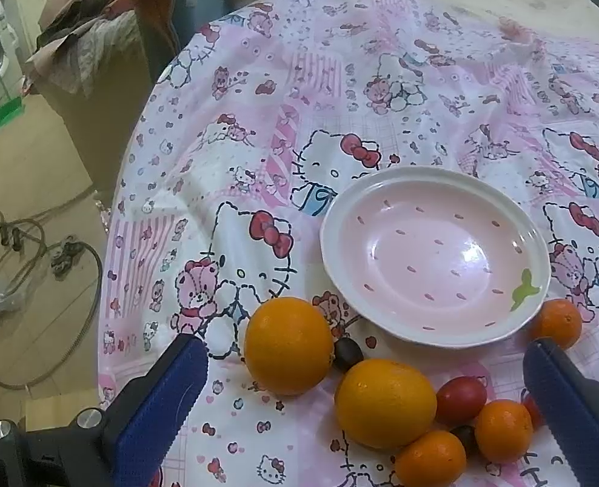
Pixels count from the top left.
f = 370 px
camera to the spot at (598, 279) distance pls
(Unit: inches) No need to be exact.
10 inches
What's nearer the camera in this picture, the empty pink plate located at (435, 182) or the spot at (234, 102)?
the empty pink plate located at (435, 182)
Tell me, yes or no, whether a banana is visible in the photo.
No, there is no banana in view.
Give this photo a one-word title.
Fruit
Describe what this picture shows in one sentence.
An empty pink plate with a white rim sits on a Hello Kitty tablecloth beside orange, red and dark round fruits, with two gripper fingers at the bottom edges.
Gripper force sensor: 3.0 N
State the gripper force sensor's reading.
3.0 N
